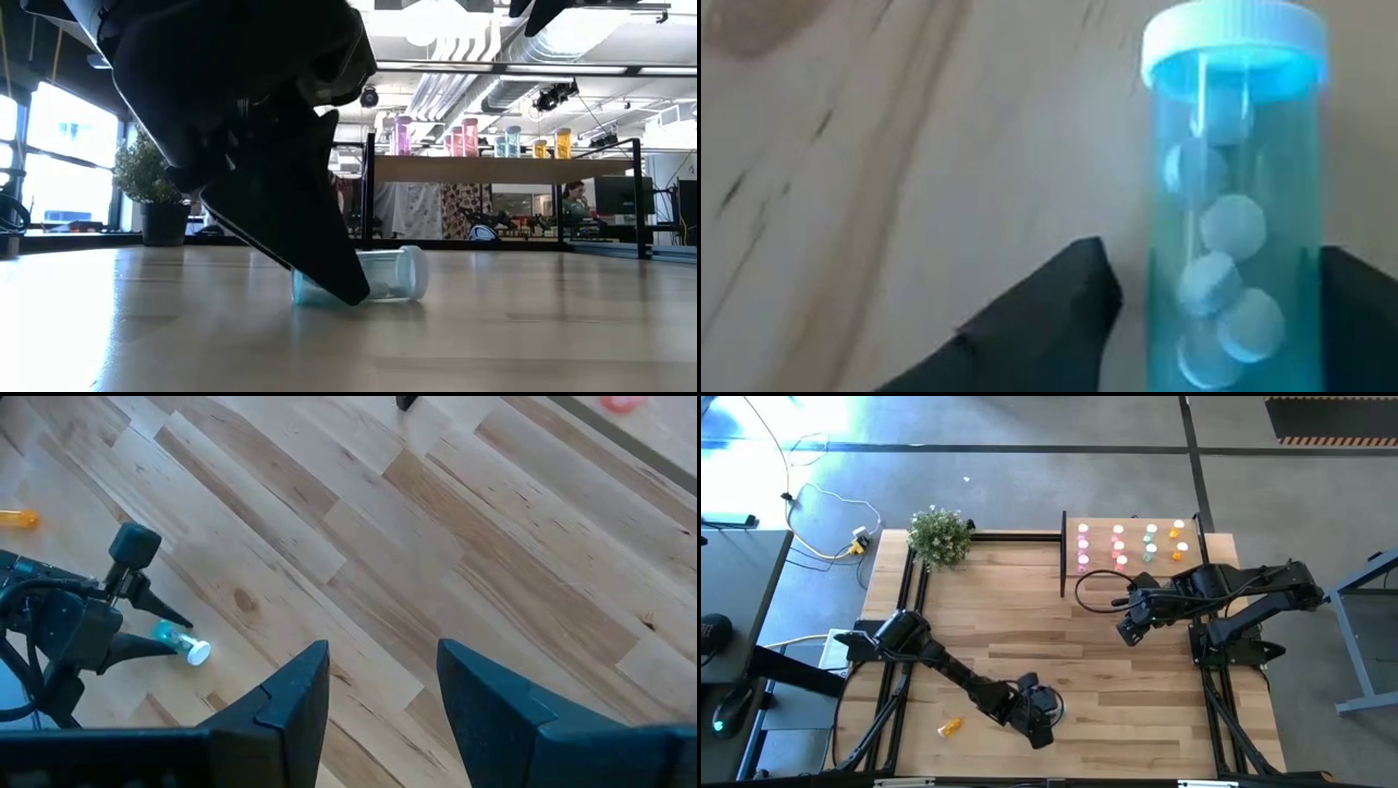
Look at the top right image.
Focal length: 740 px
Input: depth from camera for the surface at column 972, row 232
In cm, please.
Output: 10.4 cm
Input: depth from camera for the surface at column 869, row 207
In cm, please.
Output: 10.5 cm
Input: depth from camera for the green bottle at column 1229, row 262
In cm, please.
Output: 8.3 cm
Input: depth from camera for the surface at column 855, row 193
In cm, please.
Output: 10.6 cm
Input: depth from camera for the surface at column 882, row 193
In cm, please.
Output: 10.6 cm
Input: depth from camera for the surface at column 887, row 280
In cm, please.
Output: 10.3 cm
